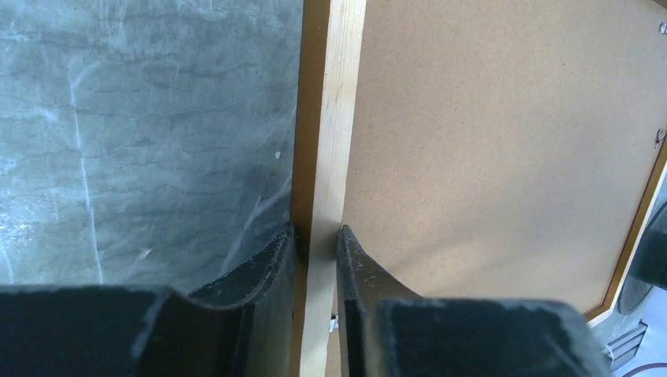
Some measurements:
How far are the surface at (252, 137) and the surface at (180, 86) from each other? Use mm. 31 millimetres
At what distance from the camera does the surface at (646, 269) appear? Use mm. 501 millimetres
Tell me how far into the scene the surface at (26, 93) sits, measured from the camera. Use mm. 95 millimetres
